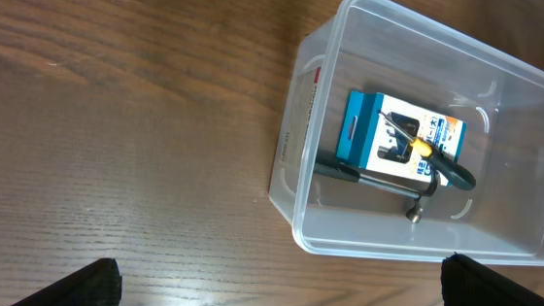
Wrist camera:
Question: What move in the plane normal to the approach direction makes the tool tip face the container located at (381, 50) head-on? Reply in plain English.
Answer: 87 millimetres right and 32 millimetres up to line up with the container located at (381, 50).

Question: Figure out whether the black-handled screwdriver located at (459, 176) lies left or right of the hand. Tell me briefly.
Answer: Easy: right.

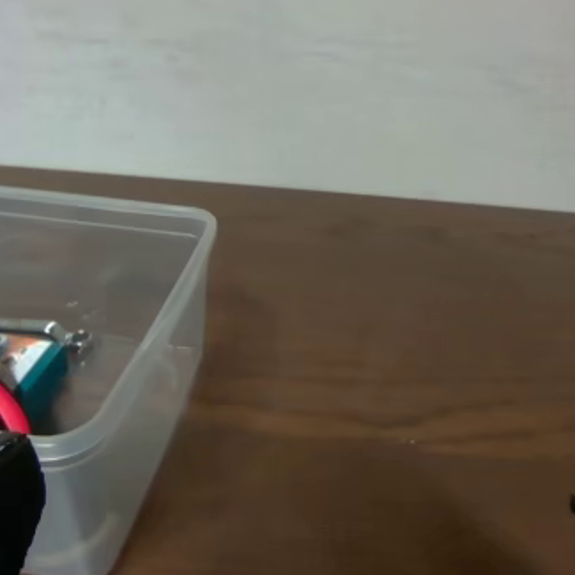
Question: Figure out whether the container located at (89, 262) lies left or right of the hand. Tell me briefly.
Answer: Easy: left.

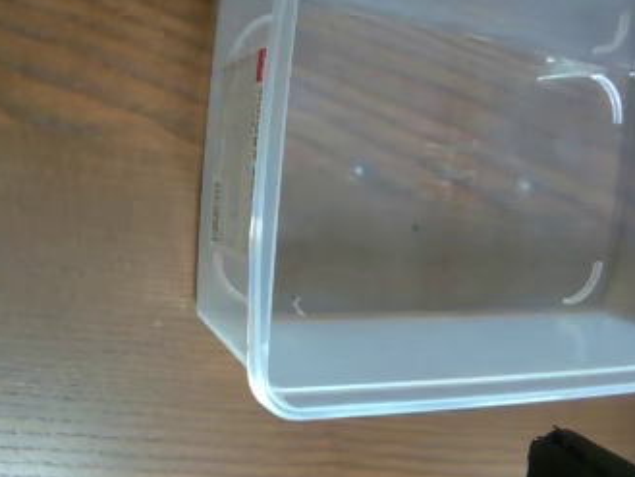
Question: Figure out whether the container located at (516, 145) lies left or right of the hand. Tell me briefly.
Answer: Easy: right.

